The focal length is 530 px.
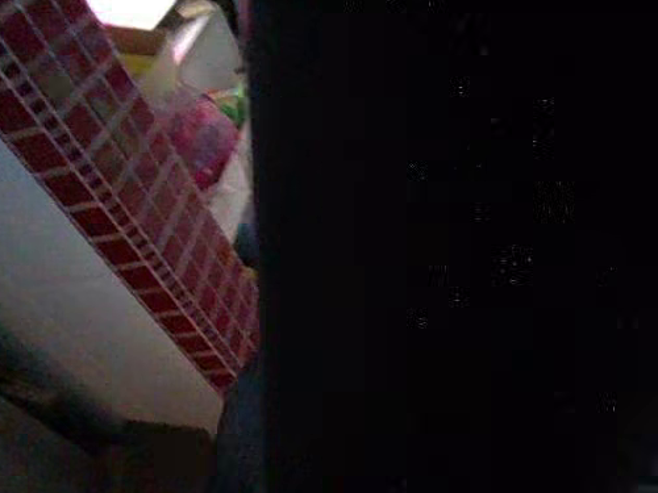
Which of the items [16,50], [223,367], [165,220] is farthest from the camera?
[223,367]

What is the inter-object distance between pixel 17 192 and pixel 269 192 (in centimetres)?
60.2

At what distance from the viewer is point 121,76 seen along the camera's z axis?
631 millimetres

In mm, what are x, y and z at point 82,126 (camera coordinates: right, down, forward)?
(-256, -124, 552)

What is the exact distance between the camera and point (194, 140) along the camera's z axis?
92.4cm

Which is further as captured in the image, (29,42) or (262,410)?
(29,42)

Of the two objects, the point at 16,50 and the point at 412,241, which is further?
the point at 16,50

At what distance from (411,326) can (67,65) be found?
0.59 metres

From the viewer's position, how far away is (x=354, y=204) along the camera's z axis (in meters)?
0.06

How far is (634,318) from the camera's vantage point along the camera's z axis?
6.6 cm

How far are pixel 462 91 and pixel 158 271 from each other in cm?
63.5

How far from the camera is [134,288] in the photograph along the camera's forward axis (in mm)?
672

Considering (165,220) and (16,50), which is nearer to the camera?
(16,50)

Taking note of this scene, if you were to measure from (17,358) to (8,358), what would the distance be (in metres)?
0.02

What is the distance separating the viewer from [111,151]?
0.59 meters

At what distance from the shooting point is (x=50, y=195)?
0.56 metres

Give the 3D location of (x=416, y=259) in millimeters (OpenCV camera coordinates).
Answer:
(11, 2, 65)

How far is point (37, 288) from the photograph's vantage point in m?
0.72

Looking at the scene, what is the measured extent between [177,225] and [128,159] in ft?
0.38

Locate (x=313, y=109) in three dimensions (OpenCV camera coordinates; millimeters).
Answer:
(-2, -16, 62)

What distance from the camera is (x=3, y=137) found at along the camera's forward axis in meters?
0.51

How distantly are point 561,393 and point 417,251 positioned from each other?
2.6 centimetres

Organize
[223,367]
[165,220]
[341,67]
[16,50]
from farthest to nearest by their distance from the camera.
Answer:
1. [223,367]
2. [165,220]
3. [16,50]
4. [341,67]
